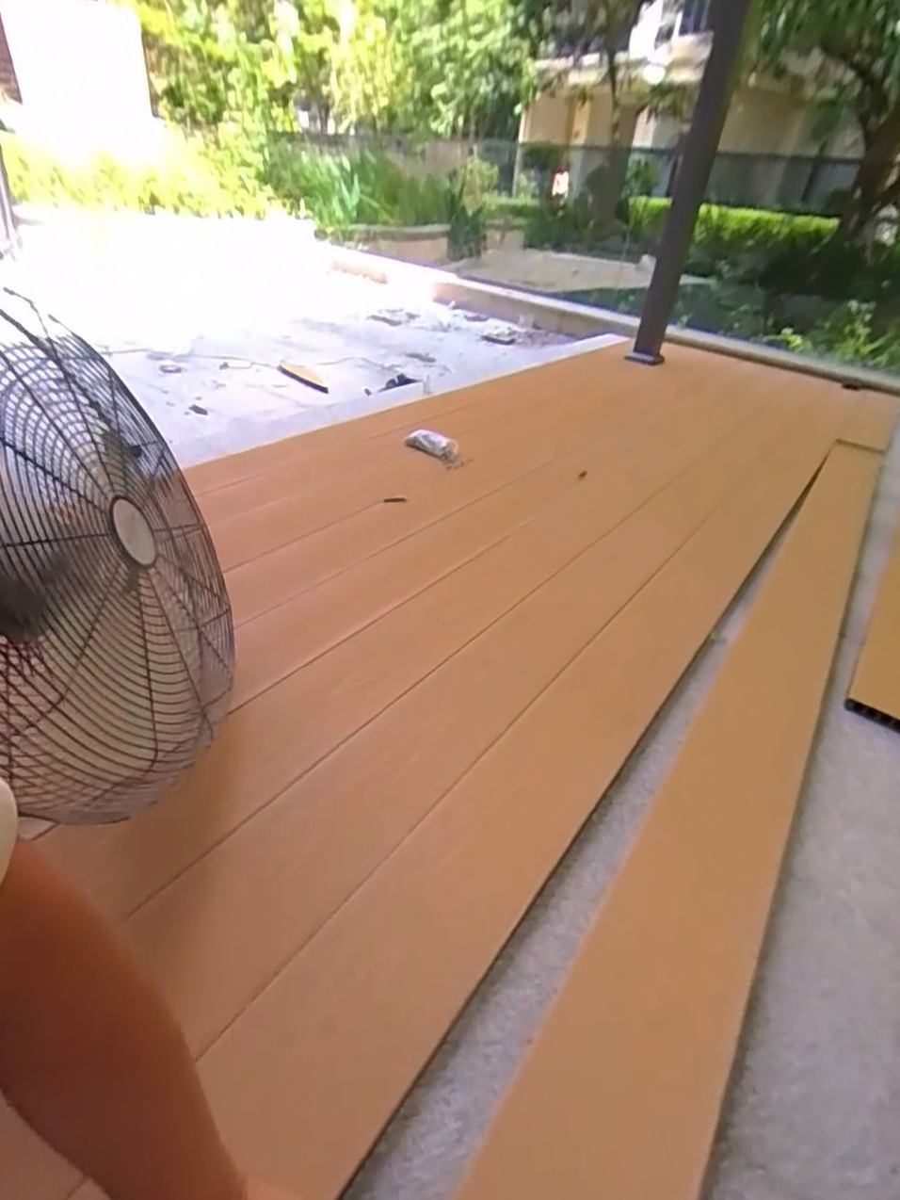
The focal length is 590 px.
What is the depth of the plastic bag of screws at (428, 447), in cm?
164.7
